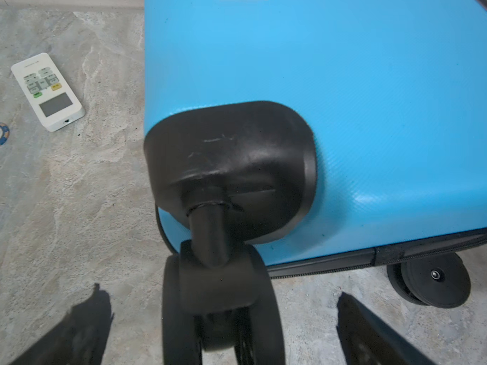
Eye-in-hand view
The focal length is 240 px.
**Question:** Viewed from the camera, which direction does the wheel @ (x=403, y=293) move if it trades places with the white remote: right or left? Format: JSON
**Answer:** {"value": "left"}

**Question:** Which half, bottom or top, does the white remote occupy after the frame is given a three-quarter turn clockwise? Format: JSON
**Answer:** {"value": "bottom"}

**Question:** With y measured upward from the image's bottom edge, is the y of the wheel less than the y of the white remote? Format: JSON
**Answer:** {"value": "yes"}

**Question:** If rows were numbered upward starting from the bottom edge, which of the wheel or the white remote would be in a lower-numbered row? Format: JSON
**Answer:** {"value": "the wheel"}

